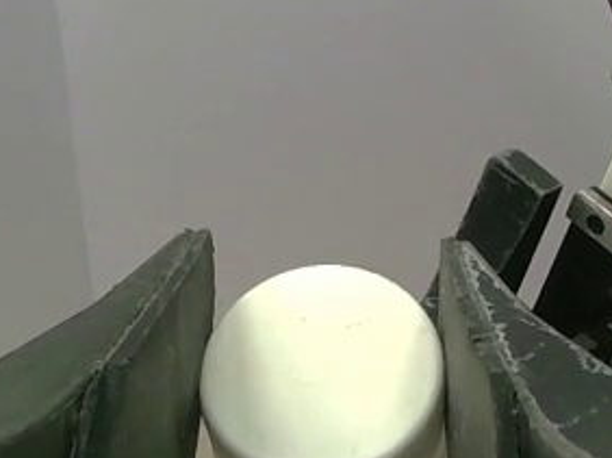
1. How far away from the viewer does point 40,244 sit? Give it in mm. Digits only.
935
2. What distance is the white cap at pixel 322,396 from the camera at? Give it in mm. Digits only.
128
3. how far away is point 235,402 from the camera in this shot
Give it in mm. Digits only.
129
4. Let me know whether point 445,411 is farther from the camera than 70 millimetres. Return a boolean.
true
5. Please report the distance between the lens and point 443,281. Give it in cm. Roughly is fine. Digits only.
14
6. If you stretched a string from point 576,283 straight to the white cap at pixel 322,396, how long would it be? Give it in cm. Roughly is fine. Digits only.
15
